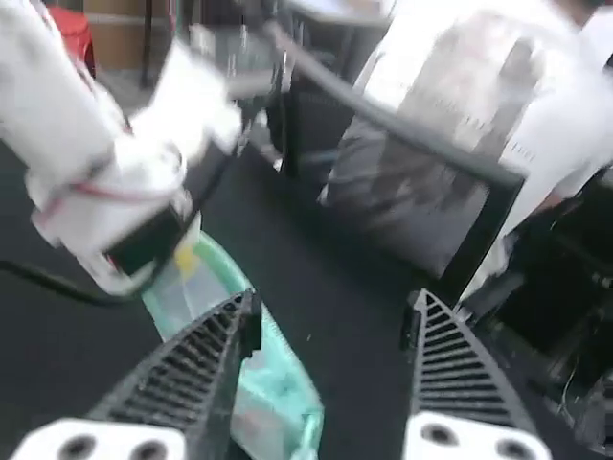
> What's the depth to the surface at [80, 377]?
0.344 meters
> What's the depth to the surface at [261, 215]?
0.556 meters
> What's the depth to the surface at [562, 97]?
0.445 meters
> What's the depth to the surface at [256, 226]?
0.535 meters
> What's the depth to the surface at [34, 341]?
0.354 meters
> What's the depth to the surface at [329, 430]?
0.363 meters
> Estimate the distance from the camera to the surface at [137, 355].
0.367 meters
